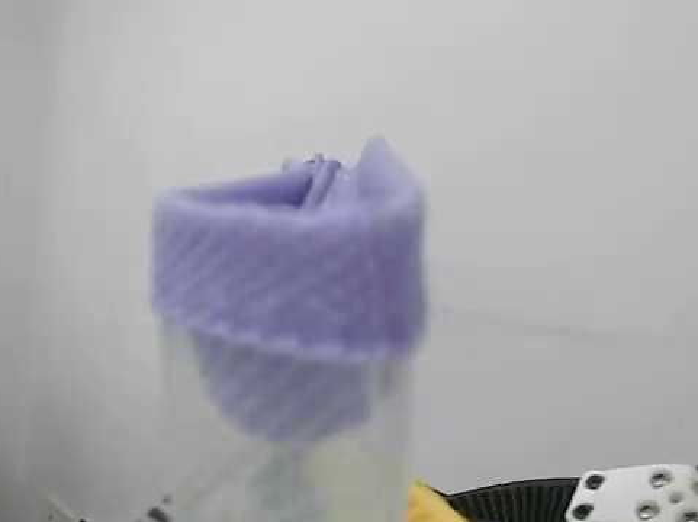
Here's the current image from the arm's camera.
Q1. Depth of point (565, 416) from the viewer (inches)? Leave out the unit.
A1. 28.1

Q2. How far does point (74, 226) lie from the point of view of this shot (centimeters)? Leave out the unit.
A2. 153.7

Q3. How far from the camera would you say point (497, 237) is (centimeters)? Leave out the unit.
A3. 78.3

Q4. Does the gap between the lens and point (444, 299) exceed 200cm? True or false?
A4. False

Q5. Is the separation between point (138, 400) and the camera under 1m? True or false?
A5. False

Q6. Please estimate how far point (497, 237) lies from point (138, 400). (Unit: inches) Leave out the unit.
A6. 33.7

